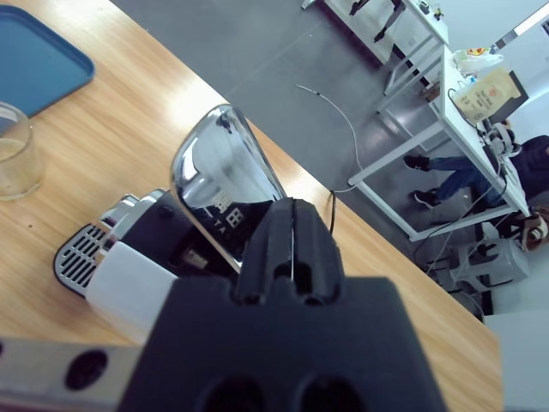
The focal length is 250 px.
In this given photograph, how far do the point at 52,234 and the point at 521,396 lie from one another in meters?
2.207

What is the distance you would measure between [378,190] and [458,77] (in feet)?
3.253

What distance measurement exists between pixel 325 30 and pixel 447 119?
2072mm

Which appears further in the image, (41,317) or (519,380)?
(519,380)

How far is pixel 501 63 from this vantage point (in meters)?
1.810

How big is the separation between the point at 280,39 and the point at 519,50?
3286 millimetres

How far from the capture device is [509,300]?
1985mm

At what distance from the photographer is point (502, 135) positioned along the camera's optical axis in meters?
1.422

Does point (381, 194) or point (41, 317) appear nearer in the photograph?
point (41, 317)

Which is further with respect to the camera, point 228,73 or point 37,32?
point 228,73

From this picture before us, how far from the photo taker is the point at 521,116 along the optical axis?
335.3 cm

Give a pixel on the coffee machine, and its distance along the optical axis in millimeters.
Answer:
[162, 249], 138 millimeters

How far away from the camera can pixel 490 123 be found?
1537 mm

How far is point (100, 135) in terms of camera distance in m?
0.347

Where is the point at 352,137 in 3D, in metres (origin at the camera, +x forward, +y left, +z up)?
(2.135, -0.591, 0.672)

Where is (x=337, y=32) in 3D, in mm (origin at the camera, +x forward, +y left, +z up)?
(2817, -622, 2066)

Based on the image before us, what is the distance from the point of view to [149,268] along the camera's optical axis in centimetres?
13.1

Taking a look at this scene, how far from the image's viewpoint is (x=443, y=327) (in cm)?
59.3
